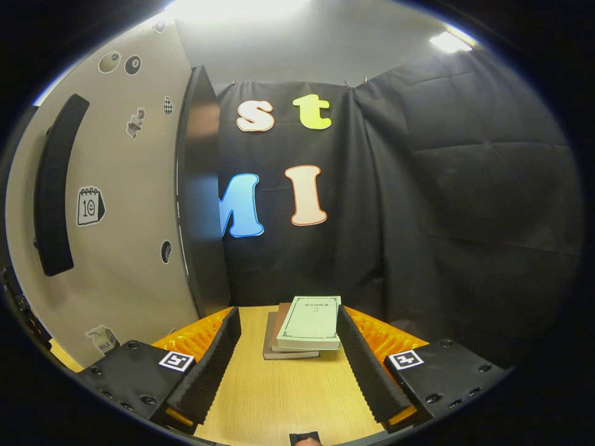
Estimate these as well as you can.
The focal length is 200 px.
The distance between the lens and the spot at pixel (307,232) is 92.0 centimeters.
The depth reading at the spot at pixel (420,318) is 70.2 centimeters.
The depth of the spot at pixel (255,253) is 89.3 centimeters.
